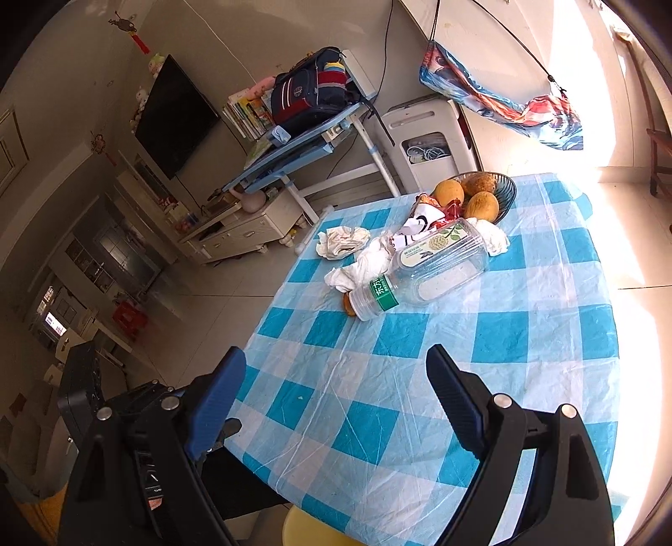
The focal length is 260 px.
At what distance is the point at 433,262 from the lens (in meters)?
0.246

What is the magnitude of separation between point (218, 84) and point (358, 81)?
983 millimetres

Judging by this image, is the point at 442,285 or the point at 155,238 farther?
the point at 155,238

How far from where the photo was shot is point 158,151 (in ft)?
5.920

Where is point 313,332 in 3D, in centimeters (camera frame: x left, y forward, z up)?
(3.1, 35.2, -6.9)

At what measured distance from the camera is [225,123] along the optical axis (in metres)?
1.455

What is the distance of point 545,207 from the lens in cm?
25.4

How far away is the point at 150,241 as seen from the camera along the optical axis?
3810 mm

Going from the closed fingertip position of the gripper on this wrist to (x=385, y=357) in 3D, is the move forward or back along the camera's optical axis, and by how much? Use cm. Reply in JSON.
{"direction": "forward", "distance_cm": 13.7}

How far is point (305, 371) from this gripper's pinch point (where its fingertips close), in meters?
0.200

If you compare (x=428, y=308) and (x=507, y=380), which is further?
(x=428, y=308)

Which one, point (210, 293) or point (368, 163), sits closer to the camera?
point (368, 163)

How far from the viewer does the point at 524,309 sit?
0.667 feet

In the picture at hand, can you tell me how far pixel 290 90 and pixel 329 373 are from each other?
0.971 m

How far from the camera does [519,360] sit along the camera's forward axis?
0.177 meters

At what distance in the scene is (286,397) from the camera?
0.968ft

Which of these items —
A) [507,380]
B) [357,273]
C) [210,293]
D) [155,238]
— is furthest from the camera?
[155,238]

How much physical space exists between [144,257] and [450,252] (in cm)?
551.6

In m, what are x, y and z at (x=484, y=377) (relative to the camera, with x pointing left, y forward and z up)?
(-0.130, 0.189, -0.084)

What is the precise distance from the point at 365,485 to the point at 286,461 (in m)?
0.097

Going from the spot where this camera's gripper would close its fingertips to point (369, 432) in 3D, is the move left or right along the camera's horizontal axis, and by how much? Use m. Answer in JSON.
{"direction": "right", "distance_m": 0.031}

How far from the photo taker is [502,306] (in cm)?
22.2

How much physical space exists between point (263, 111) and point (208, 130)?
0.636 meters

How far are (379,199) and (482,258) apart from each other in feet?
4.071

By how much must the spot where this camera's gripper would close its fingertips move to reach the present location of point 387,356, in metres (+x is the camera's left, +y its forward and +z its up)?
(-0.053, 0.136, -0.043)

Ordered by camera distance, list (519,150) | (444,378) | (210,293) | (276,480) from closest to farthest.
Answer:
(444,378), (276,480), (519,150), (210,293)

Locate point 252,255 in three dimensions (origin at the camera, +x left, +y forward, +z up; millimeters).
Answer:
(674, 1999, 213)
